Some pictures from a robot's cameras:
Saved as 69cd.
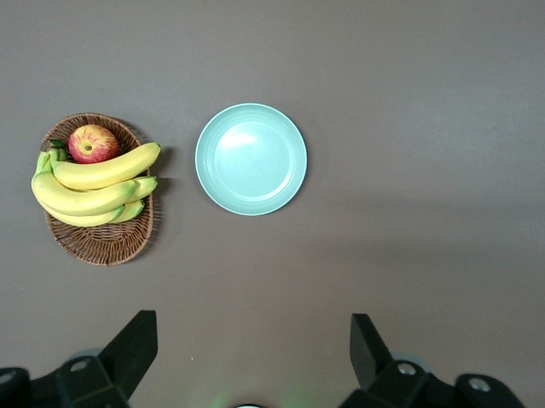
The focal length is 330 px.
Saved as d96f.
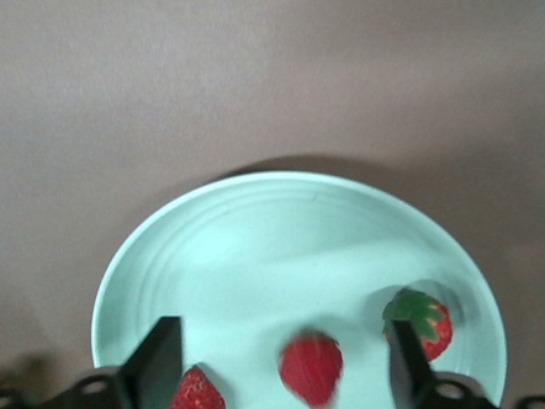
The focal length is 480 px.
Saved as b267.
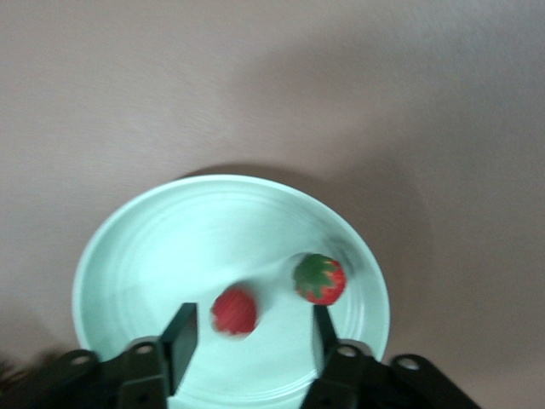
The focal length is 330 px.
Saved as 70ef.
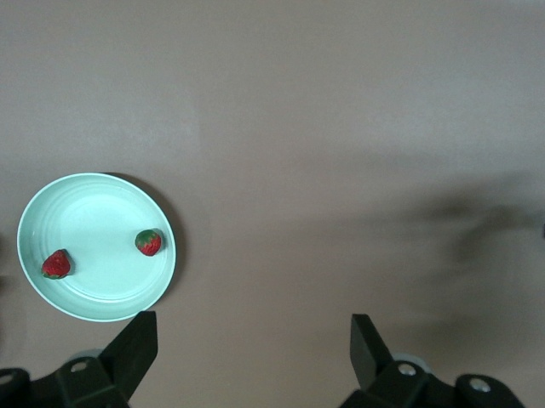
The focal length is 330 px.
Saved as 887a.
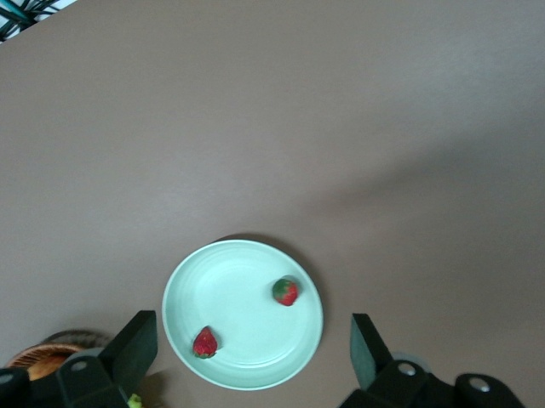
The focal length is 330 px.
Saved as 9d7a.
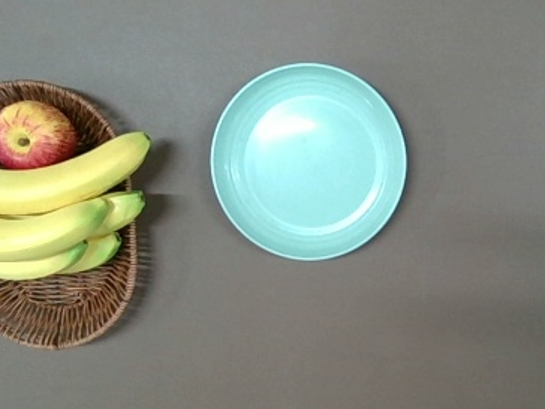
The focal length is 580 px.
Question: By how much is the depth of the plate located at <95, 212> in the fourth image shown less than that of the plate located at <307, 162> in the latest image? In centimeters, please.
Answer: 18.3 centimeters

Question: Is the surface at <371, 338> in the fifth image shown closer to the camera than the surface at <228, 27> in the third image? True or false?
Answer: True

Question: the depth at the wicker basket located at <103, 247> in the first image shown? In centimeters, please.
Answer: 63.2 centimeters

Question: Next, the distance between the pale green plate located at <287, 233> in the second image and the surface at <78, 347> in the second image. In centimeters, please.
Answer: 14.3 centimeters

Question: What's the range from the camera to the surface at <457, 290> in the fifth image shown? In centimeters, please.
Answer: 39.6 centimeters

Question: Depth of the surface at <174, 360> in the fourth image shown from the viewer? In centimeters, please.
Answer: 47.5 centimeters

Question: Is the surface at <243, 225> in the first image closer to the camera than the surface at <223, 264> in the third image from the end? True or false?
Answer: False

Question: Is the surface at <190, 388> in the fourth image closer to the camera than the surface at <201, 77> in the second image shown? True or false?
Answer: False

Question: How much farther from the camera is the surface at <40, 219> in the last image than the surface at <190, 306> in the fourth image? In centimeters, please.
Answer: 10.7 centimeters

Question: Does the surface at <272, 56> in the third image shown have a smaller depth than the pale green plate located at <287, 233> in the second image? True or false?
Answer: True

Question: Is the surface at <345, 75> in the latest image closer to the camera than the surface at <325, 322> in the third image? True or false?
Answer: False

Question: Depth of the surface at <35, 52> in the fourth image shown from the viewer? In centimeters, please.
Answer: 39.5 centimeters

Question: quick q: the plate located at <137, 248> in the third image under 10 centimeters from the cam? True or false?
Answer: False

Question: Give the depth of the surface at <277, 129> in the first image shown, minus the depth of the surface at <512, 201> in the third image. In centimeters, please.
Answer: 38.3 centimeters

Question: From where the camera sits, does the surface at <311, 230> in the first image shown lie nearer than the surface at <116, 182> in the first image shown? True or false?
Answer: False

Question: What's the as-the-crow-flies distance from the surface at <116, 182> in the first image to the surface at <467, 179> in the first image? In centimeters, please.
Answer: 61.9 centimeters

